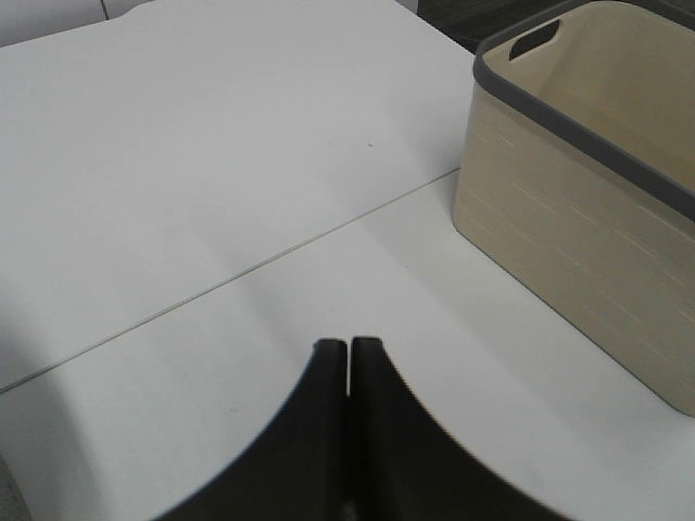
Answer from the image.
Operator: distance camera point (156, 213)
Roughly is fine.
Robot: I'd say 0.63 m.
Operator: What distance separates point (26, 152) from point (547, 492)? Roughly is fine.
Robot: I'd say 0.70 m.
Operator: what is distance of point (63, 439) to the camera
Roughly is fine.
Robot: Depth: 0.46 m.
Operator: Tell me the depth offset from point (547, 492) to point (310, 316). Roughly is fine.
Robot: It's 0.10 m deeper.
